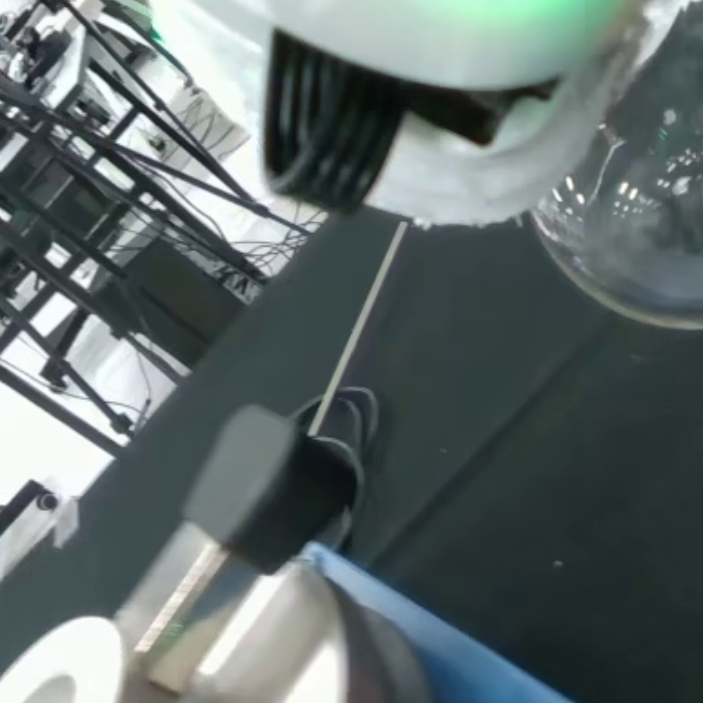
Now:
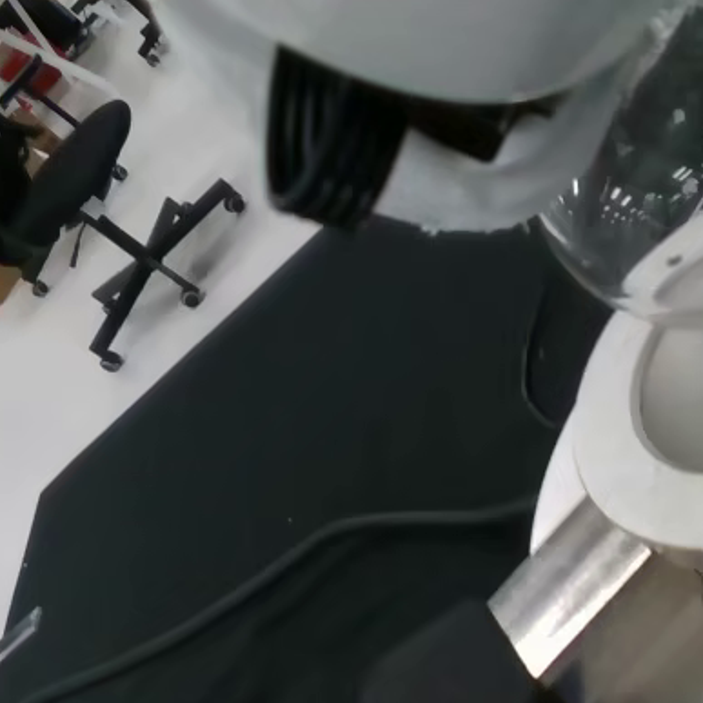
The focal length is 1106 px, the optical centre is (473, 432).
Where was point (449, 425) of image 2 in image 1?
out of view
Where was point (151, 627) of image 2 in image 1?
out of view
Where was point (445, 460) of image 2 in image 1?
out of view
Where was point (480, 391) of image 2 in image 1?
out of view
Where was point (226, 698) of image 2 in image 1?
out of view
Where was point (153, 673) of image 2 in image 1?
out of view
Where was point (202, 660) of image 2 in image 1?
out of view
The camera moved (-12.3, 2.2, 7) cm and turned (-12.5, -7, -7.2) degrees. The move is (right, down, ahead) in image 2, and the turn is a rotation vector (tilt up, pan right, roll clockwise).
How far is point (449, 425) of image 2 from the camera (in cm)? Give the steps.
Same point in image 1: out of view, so can't triangulate
Estimated depth ≈ 46.2 cm
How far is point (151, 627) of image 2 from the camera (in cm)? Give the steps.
Same point in image 1: out of view, so can't triangulate
Estimated depth ≈ 52.9 cm
